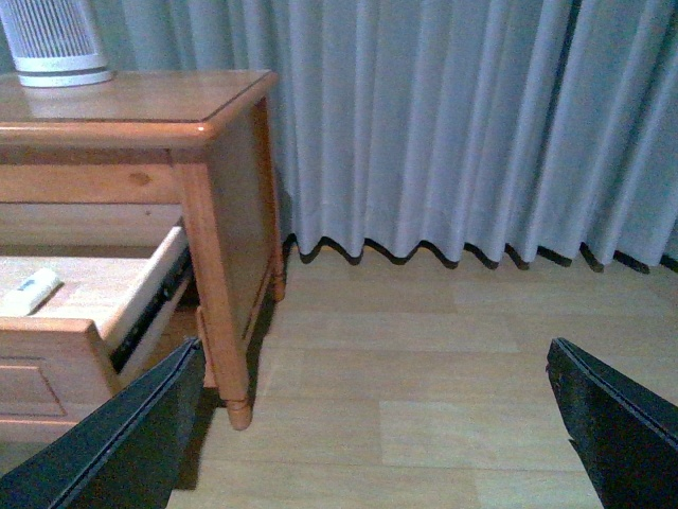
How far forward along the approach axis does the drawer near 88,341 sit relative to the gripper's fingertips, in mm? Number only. 155
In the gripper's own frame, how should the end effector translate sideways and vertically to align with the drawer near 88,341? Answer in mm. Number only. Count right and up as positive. [-189, -132]
